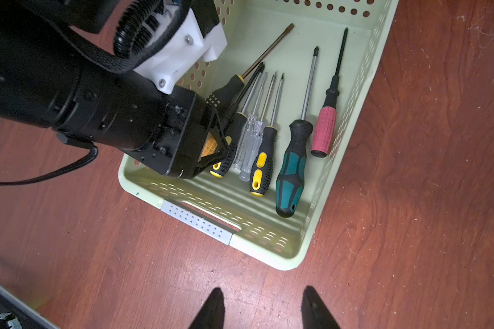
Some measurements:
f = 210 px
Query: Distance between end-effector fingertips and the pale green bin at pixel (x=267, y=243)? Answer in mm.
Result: Looks like 100 mm.
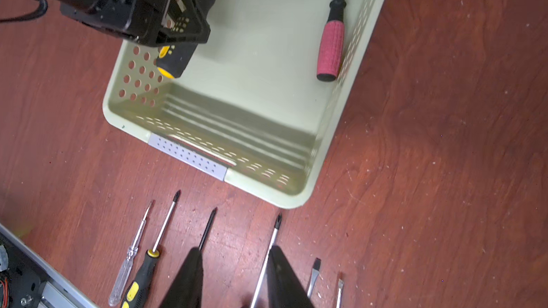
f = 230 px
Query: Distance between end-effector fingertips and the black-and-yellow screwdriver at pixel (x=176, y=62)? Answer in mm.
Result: Looks like 195 mm.
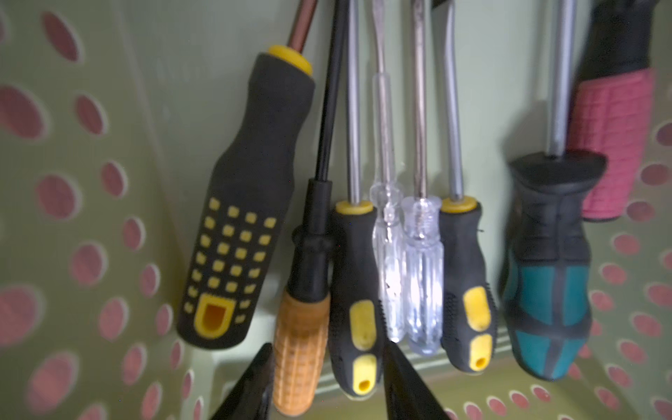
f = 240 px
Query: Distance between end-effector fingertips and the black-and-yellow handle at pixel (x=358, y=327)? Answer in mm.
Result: Looks like 13 mm.
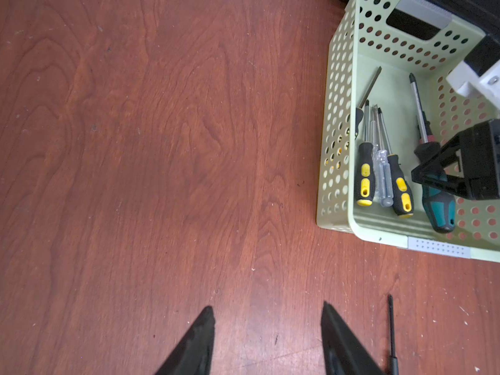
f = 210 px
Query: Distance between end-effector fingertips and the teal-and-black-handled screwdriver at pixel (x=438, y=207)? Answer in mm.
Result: Looks like 276 mm.
